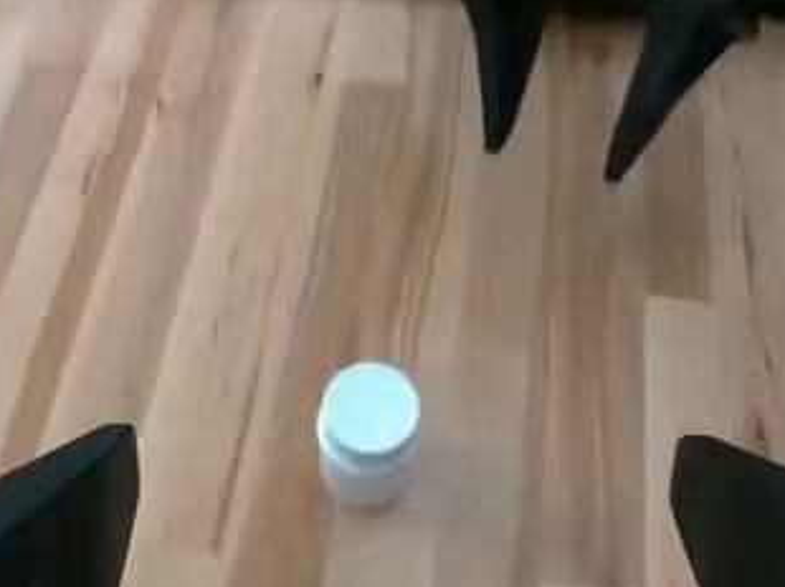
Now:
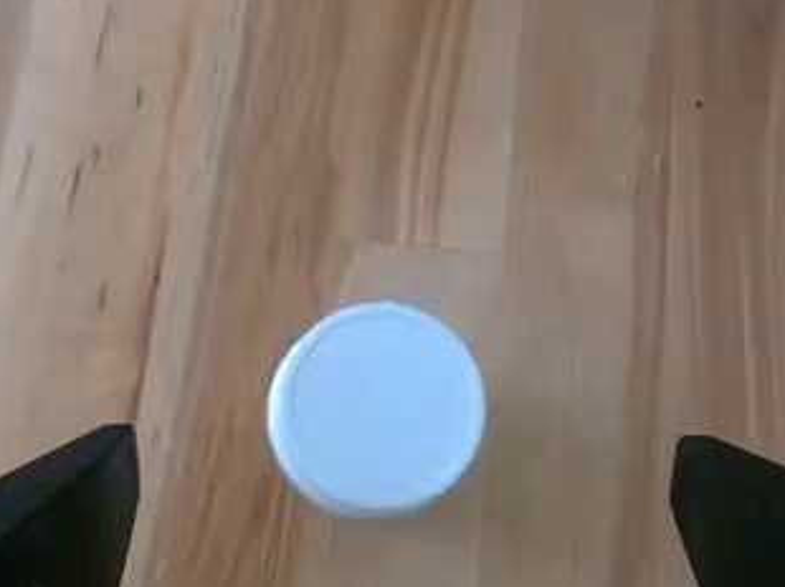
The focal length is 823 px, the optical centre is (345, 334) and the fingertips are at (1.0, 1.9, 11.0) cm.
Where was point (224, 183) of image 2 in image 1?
[298, 322]
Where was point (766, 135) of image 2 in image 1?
[608, 312]
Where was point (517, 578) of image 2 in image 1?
[457, 556]
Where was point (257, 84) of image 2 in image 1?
[320, 269]
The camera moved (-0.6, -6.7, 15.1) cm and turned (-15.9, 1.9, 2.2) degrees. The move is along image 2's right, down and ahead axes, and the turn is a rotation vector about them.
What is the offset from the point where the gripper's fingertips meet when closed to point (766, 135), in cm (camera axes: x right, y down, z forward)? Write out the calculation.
In image 1: (608, 312)
Lens distortion: small
Corrected for the turn = (608, 312) rotated by (15.9, -1.9, -2.2) degrees = (585, 67)
Disparity in x = 585 - 766 = -181 px
Pixels from centre = 585 - 345 = 240 px
Depth = (focal length · move right - pixels from centre · move ahead) / disparity = (823 · (-0.6) - 240 · 15.1) / (-181) = (-493.8 - 3624) / (-181) = -4117.8 / (-181) = 22.8 cm
Right of the camera = (x - centre x) · depth / focal length = (766 - 345) · 22.8 / 823 = 11.7 cm
Down from the camera = (y - centre y) · depth / focal length = (135 - 334) · 22.8 / 823 = -5.5 cm
Offset = (right, down, depth) - fingertips = (11.7, -5.5, 22.8) - (1.0, 1.9, 11.0) = (10.7, -7.4, 11.8) cm
Between the fingers? no
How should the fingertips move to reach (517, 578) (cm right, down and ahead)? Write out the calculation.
In image 1: (457, 556)
Lens distortion: small
Corrected for the turn = (457, 556) rotated by (15.9, -1.9, -2.2) degrees = (430, 318)
Disparity in y = 318 - 578 = -260 px
Pixels from centre = 318 - 334 = -16 px
Depth = (focal length · move down - pixels from centre · move ahead) / disparity = (823 · (-6.7) - (-16) · 15.1) / (-260) = (-5514.1 - (-241.6)) / (-260) = -5272.5 / (-260) = 20.3 cm
Right of the camera = (x - centre x) · depth / focal length = (517 - 345) · 20.3 / 823 = 4.2 cm
Down from the camera = (y - centre y) · depth / focal length = (578 - 334) · 20.3 / 823 = 6.0 cm
Offset = (right, down, depth) - fingertips = (4.2, 6.0, 20.3) - (1.0, 1.9, 11.0) = (3.2, 4.1, 9.3) cm
Between the fingers? no
